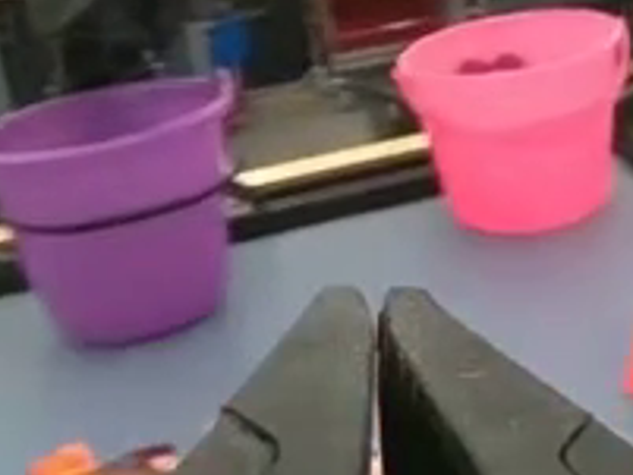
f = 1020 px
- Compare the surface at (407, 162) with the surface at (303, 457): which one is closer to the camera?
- Of the two, the surface at (407, 162) and the surface at (303, 457), the one nearest the camera is the surface at (303, 457).
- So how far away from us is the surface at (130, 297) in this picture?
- The camera is separated from the surface at (130, 297) by 23.1 inches.
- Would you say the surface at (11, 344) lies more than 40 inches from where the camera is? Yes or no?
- no
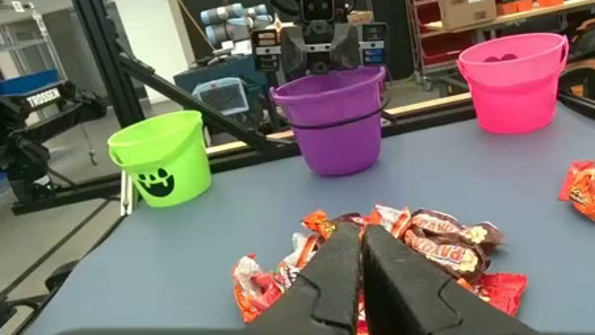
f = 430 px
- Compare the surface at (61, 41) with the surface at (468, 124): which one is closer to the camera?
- Of the two, the surface at (61, 41) and the surface at (468, 124), the one nearest the camera is the surface at (468, 124).
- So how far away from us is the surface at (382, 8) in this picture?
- The camera is separated from the surface at (382, 8) by 175.9 inches.
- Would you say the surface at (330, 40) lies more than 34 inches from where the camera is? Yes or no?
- no
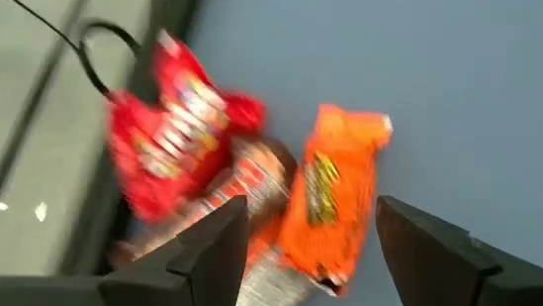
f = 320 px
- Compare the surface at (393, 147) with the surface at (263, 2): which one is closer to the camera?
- Of the two, the surface at (393, 147) and the surface at (263, 2), the one nearest the camera is the surface at (393, 147).
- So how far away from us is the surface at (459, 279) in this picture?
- The camera is separated from the surface at (459, 279) by 2.5 inches.
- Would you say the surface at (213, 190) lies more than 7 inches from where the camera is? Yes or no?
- no
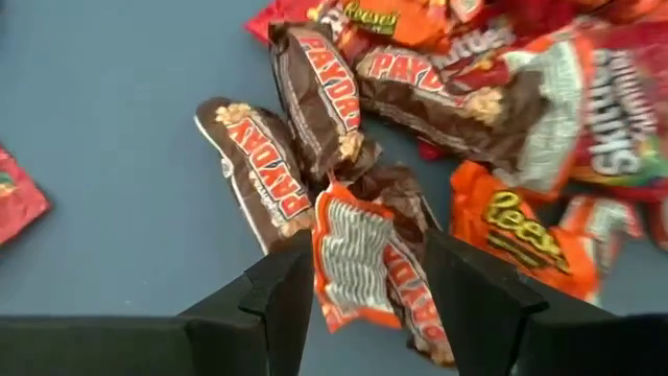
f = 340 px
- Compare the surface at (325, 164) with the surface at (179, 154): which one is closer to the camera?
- Of the two, the surface at (325, 164) and the surface at (179, 154), the one nearest the camera is the surface at (325, 164).
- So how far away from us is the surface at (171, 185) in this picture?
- The camera is separated from the surface at (171, 185) by 7.0 inches.
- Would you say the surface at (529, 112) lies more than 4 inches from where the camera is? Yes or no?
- yes
